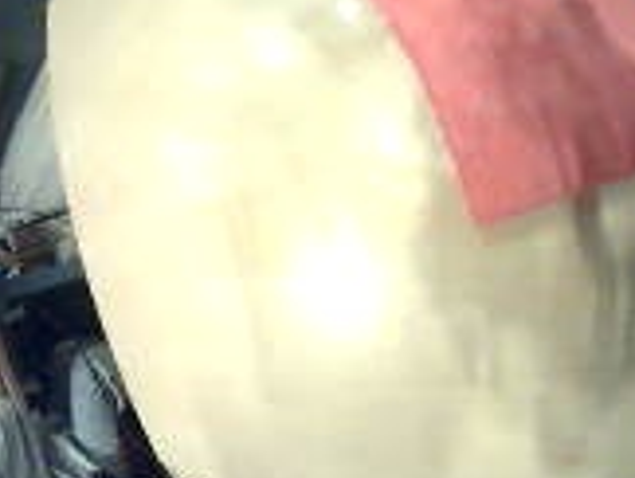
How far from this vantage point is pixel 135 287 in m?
0.217

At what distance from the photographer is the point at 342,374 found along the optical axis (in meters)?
0.156

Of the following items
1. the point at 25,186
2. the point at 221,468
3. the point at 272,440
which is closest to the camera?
the point at 272,440

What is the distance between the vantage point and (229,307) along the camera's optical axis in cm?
18.0

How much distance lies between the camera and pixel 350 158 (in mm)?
142

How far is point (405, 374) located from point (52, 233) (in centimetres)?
252.9

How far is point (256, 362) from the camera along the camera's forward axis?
0.177m

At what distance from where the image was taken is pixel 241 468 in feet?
0.652

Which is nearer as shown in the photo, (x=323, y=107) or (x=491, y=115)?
(x=491, y=115)

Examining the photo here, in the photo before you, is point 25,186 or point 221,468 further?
point 25,186

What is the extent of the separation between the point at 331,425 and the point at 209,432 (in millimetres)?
125

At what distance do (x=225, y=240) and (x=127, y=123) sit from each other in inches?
5.25

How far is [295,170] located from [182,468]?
329 mm

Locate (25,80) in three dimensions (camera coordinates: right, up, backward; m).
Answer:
(-2.355, 1.573, -1.612)

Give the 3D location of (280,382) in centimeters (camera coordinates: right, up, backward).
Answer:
(-2.2, -9.1, -17.3)

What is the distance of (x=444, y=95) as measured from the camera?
110mm

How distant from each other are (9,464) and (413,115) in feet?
3.956

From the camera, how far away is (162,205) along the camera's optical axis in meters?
0.192

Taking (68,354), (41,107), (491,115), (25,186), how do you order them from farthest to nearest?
1. (25,186)
2. (41,107)
3. (68,354)
4. (491,115)

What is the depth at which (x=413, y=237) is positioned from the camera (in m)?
0.136

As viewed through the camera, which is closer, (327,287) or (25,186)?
(327,287)

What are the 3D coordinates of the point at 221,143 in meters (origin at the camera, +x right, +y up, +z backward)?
(-0.054, 0.059, -0.167)

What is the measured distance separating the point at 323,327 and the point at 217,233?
0.283 ft
